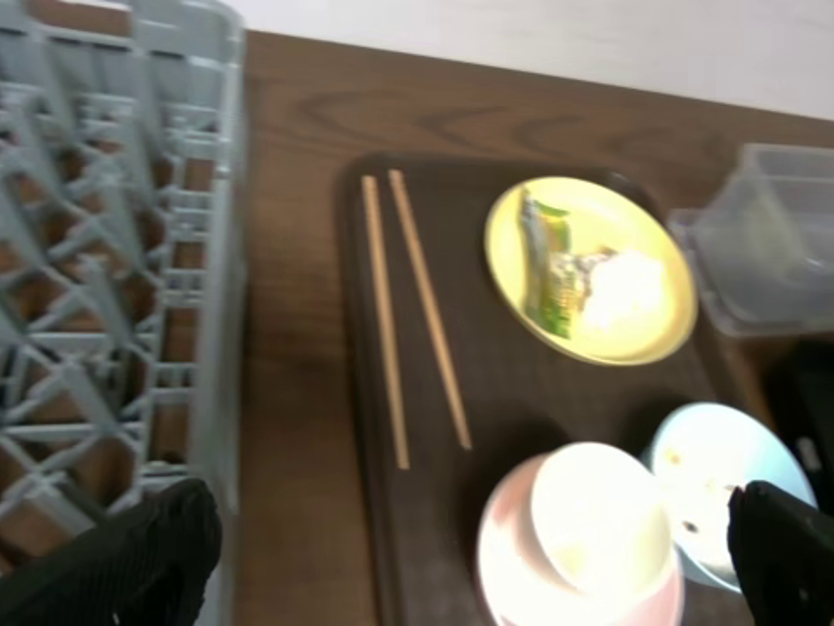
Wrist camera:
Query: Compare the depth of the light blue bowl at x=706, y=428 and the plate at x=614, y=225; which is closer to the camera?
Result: That would be the light blue bowl.
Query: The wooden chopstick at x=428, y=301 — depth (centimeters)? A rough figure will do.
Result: Roughly 42 centimeters from the viewpoint.
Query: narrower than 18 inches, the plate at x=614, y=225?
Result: yes
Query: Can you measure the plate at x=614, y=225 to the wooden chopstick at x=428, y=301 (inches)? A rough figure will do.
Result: Just about 8 inches.
